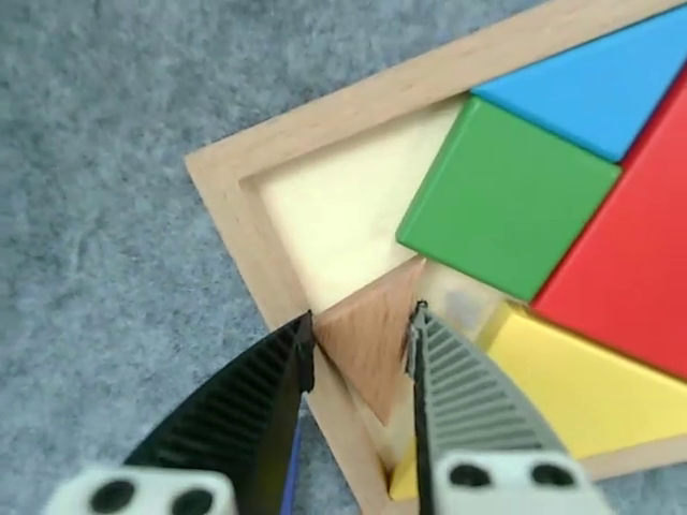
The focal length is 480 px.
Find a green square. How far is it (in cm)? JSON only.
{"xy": [507, 195], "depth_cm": 10.7}
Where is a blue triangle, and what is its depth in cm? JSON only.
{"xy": [593, 93], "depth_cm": 9.9}
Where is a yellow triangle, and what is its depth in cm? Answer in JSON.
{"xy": [607, 402], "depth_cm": 12.7}
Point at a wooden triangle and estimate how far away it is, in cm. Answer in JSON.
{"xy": [361, 332], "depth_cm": 12.2}
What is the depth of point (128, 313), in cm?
13.5
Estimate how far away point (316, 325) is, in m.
0.124
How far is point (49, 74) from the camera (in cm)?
11.1
